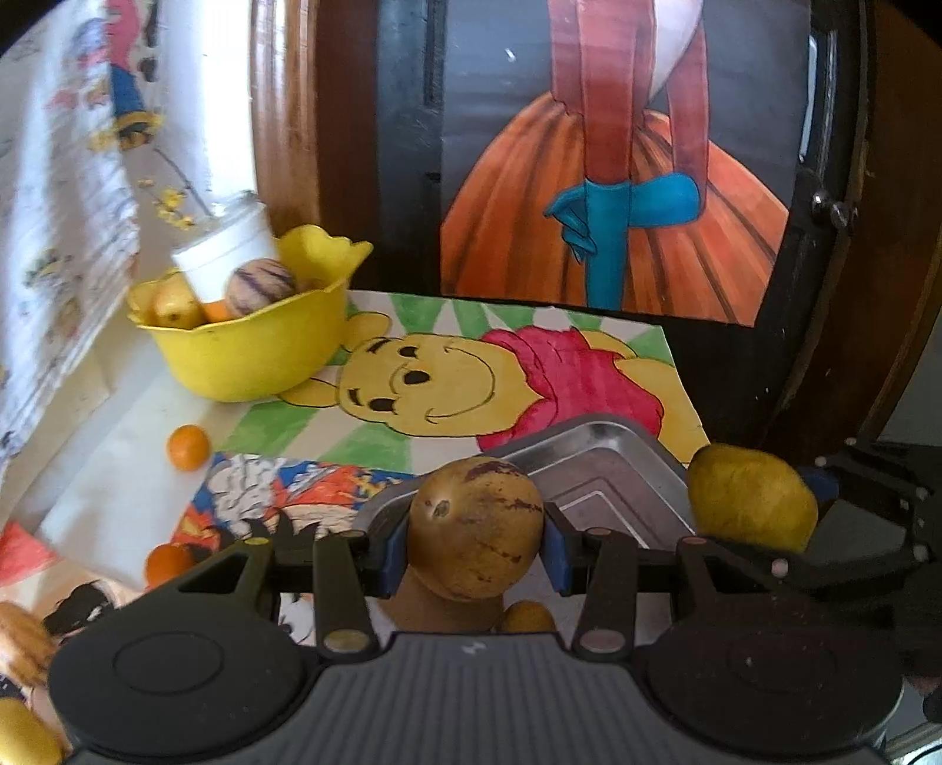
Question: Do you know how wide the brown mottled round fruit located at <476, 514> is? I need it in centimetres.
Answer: about 4.1 cm

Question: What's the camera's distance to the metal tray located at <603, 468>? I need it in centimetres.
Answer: about 27.7 cm

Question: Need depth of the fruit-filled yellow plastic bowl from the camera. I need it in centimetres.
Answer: about 28.5 cm

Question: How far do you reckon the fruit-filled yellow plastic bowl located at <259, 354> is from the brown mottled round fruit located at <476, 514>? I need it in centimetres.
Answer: about 23.4 cm

